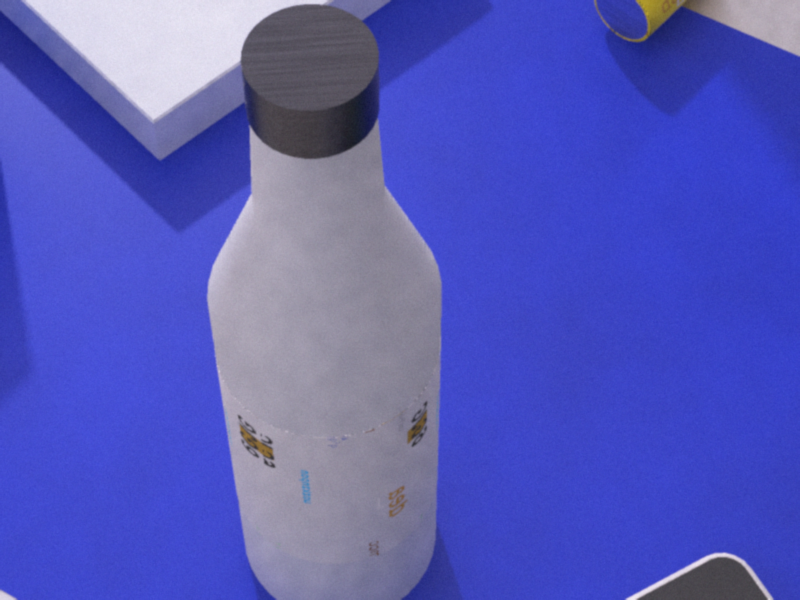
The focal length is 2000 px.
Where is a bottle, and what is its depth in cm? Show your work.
Pixel: (326, 327)
Edge pixels: (208, 301), (441, 301)
Span in pixels = 441 - 208 = 233 px
Real span: about 5.9 cm
Depth = focal length * real span / span in pixels = 2000 * 5.9 / 233 = 50.6 cm
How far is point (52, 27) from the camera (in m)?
0.71
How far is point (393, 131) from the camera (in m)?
0.71
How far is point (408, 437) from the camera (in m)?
0.53
